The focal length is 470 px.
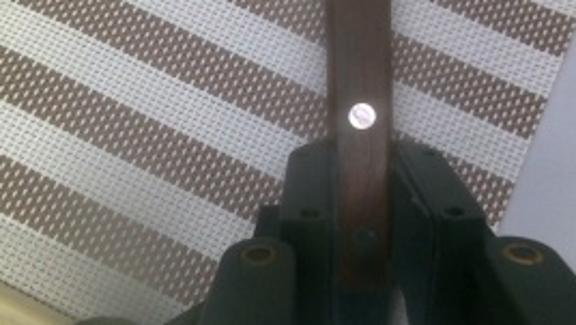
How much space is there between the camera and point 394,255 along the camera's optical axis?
0.084 meters

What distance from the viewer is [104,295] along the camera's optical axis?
10.8 centimetres

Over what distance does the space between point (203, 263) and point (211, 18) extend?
5.8 centimetres

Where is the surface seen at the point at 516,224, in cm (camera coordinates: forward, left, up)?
(10.5, -5.3, -1.4)

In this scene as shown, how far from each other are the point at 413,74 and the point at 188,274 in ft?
0.230

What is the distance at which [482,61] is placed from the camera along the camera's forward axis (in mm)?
110

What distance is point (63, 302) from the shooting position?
10.8 cm

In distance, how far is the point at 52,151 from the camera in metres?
0.112

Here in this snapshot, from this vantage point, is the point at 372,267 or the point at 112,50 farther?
the point at 112,50

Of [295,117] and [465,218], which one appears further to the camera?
[295,117]

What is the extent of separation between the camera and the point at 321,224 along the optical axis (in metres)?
0.069

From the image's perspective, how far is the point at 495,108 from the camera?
108 millimetres

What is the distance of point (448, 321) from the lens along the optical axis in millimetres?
71

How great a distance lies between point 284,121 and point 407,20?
0.128 feet

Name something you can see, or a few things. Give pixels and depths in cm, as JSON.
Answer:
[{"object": "striped placemat", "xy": [82, 57], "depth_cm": 11.5}]

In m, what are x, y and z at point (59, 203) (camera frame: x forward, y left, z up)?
(0.111, 0.052, -0.009)
